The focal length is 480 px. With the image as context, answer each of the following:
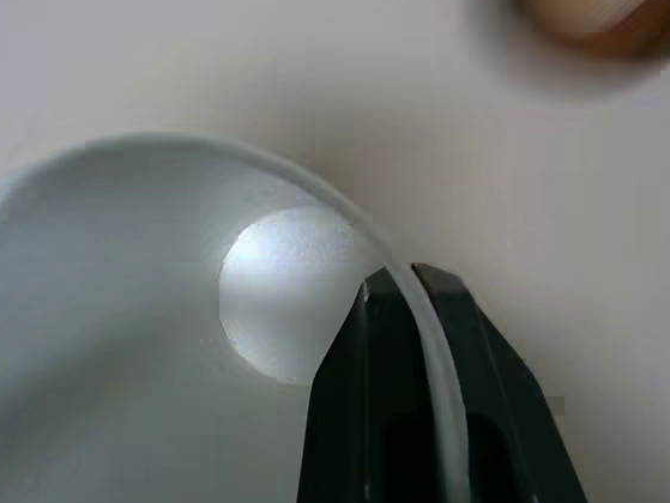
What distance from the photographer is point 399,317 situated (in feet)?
0.219

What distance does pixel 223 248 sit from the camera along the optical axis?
4.95 inches

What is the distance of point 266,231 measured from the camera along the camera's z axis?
125 millimetres

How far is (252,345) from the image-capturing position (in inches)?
5.04

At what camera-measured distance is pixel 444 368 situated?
2.39 inches

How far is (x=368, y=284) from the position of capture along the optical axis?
2.89 inches

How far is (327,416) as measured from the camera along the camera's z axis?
6.1cm

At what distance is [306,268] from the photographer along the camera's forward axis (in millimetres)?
122

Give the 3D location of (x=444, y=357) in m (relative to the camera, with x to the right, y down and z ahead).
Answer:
(0.014, 0.014, 0.062)

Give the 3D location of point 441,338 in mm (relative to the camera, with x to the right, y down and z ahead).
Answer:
(14, 12, 64)

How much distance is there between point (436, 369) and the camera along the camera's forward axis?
61 mm
